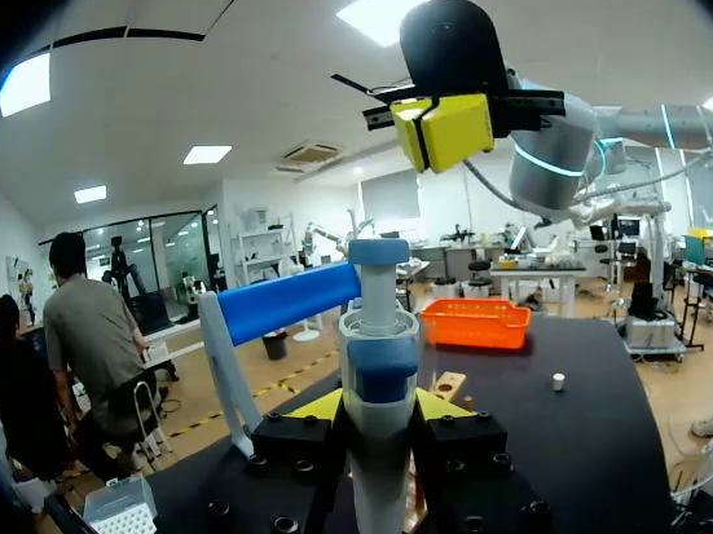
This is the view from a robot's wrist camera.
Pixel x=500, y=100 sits 0.13m from the camera.
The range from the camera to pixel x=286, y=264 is 3.17m.
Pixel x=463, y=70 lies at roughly 0.14m from the camera.
